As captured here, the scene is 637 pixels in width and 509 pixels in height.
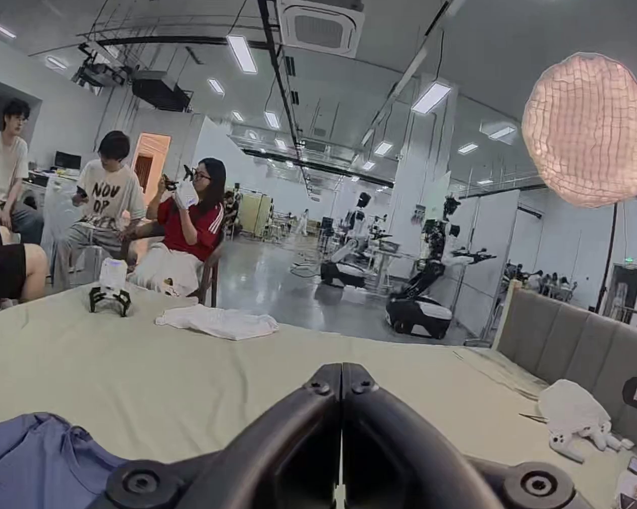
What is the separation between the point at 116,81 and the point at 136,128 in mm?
1448

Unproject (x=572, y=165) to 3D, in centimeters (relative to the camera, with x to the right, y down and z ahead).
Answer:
(137.0, -47.5, 108.3)

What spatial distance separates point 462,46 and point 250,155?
241.73 inches

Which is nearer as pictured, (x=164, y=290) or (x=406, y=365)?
(x=406, y=365)

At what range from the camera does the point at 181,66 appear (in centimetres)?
592.5

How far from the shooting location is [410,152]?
6214 millimetres

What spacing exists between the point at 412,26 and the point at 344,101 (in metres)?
3.454

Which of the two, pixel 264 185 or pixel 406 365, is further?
pixel 264 185

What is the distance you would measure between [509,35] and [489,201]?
11.173ft

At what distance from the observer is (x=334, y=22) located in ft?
8.593

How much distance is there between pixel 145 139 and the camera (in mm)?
6453

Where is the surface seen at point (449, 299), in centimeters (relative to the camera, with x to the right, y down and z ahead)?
(190.1, 67.1, 387.1)

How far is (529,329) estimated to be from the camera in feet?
3.491

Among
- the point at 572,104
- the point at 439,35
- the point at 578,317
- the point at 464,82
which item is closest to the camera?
the point at 578,317

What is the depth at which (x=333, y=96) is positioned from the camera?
735.4cm

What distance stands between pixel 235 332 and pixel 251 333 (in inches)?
2.49

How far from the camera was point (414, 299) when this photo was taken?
294.3 cm

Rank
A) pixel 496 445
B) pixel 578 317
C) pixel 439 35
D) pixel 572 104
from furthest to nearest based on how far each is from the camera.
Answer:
pixel 439 35 > pixel 572 104 > pixel 578 317 > pixel 496 445

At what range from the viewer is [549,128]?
1136 mm

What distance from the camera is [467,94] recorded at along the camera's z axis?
5864mm

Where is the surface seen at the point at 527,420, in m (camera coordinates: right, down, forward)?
(0.646, 0.538, 0.642)

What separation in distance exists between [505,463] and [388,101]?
280.42 inches

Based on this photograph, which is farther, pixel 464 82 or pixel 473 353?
pixel 464 82
